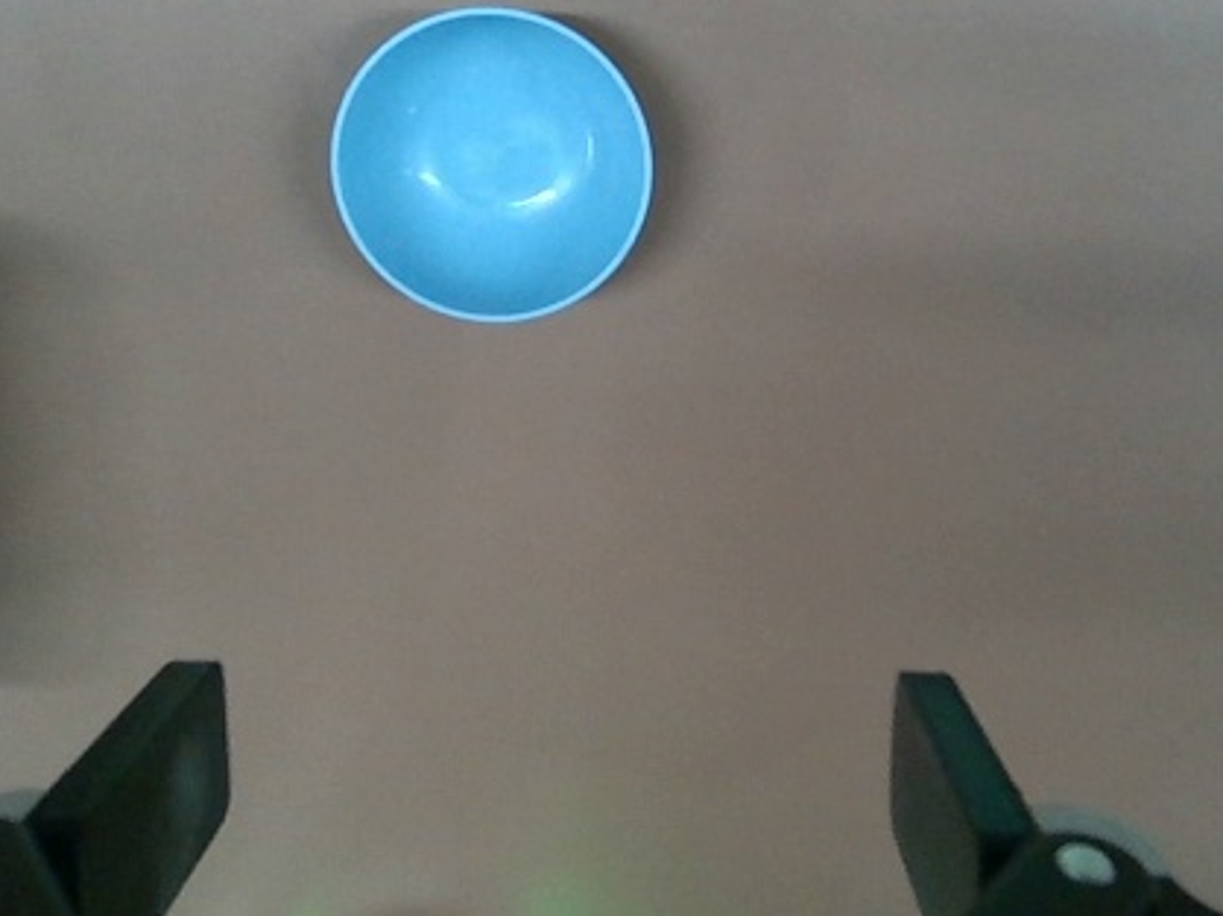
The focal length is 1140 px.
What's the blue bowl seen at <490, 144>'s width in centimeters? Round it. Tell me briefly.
About 14 centimetres, judging by the image.
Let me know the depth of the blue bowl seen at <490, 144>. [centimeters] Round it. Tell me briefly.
53 centimetres, roughly.
